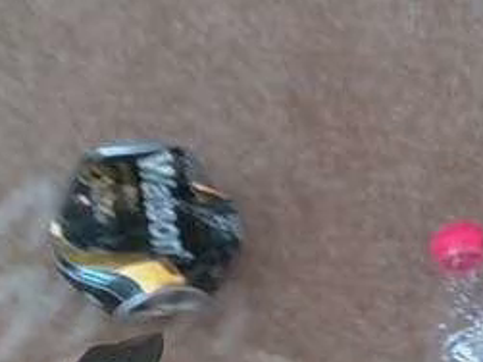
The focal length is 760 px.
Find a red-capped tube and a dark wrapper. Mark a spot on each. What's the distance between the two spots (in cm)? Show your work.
Red-capped tube: at (470, 324), depth: about 42.9 cm
Dark wrapper: at (145, 230), depth: about 40.7 cm
Gap in the image plane: about 18.9 cm
Depth gap = 42.9 - 40.7 = 2.2 cm
Straight-line distance = sqrt(gap in the image plane^2 + depth gap^2) = sqrt(18.9^2 + 2.2^2) = 19.0 cm
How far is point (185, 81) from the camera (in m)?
0.507
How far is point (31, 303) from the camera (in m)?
0.408
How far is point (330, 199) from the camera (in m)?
0.474
